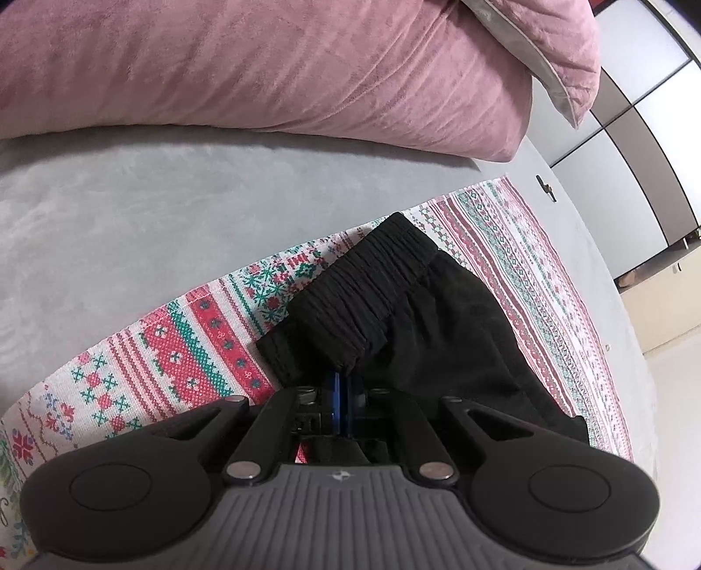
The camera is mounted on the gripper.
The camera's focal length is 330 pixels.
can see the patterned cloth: True.
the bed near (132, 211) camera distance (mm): 148
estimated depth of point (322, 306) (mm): 157
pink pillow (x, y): (263, 66)
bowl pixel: Can't see any bowl.
